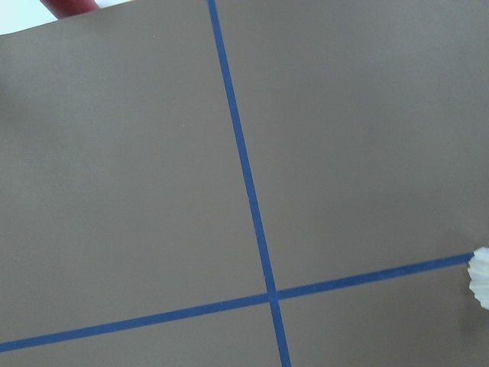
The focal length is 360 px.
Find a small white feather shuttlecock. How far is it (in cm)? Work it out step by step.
Location: (482, 276)
Edge pixels: (477, 249), (477, 300)
Size in pixels = 300 - 249 = 51 px
True size ≈ 5.4 cm
Depth = focal length × true size / size in pixels = 360 × 5.4 / 51 = 38.1 cm
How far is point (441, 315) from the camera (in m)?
0.388
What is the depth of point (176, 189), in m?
0.442
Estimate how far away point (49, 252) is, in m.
0.444
